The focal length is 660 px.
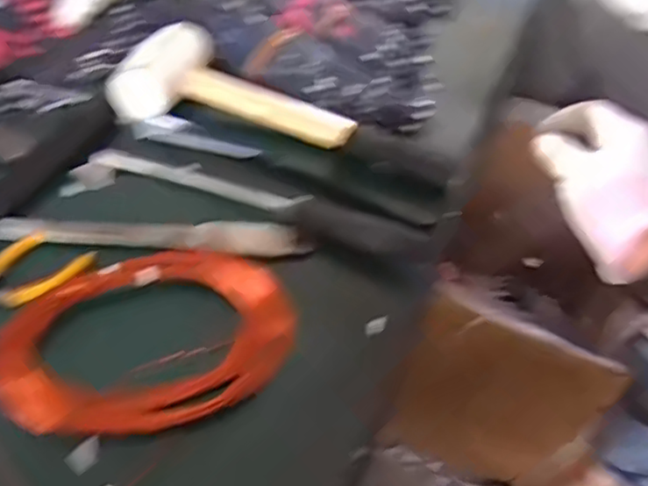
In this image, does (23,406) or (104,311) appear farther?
(104,311)

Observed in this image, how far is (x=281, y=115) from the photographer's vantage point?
50.7 cm

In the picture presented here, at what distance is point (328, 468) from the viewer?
0.40 metres

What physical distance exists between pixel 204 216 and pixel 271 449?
0.558ft

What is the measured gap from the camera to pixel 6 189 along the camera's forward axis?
1.556 feet

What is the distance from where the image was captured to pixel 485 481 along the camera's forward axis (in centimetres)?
110.6

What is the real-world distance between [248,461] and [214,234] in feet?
0.51

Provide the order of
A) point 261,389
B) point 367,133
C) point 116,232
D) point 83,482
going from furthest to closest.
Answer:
point 367,133 > point 116,232 > point 261,389 > point 83,482

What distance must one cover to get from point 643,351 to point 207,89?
378mm

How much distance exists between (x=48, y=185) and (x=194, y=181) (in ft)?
0.35

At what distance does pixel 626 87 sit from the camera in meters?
0.99

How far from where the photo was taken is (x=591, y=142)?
1.648ft

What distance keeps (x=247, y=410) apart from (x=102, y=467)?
8.9cm

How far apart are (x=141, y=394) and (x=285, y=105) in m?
0.24

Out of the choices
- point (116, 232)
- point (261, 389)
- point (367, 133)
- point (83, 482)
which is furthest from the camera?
point (367, 133)

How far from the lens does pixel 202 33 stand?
526mm

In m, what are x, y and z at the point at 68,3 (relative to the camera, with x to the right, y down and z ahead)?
(-0.204, -0.190, 0.529)

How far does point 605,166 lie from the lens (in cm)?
49.2

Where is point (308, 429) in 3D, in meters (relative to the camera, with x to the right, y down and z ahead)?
(-0.010, 0.115, 0.402)

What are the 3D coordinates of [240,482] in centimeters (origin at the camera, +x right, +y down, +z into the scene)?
(-5.0, 14.3, 38.6)

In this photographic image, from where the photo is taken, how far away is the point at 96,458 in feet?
1.21

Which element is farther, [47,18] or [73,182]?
[47,18]
